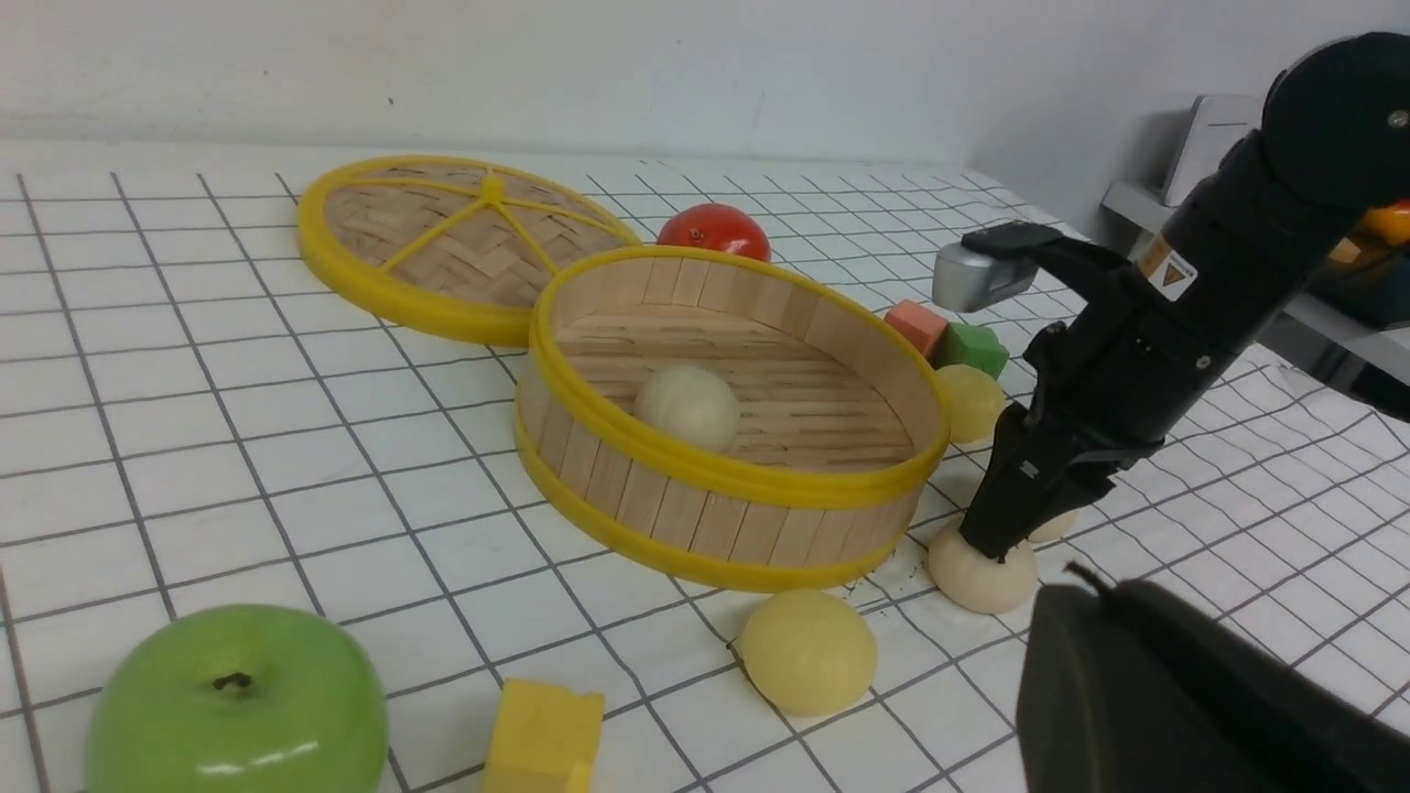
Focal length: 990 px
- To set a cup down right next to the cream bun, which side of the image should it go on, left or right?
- Right.
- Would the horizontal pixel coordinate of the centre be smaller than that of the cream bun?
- Yes.
